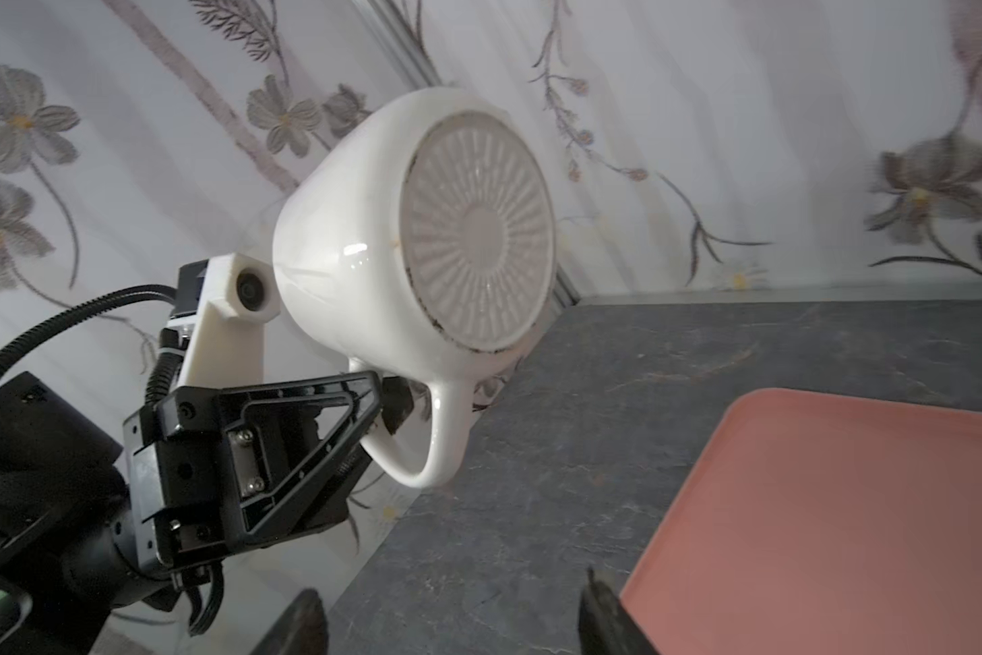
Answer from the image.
To get my fingers lined up with the white mug, which way and how far do I move sideways? left by 0.8 centimetres
Give me the range from the camera to the white mug. approx. 13.0 centimetres
The pink tray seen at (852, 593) sits on which side of the fingers, left or right? right
After a 6.8 centimetres push forward along its pointing axis, is the end effector still shy of the pink tray? yes
In the gripper's frame of reference, is the white mug up or down from the jaws' axis, and how much? up by 5.4 centimetres
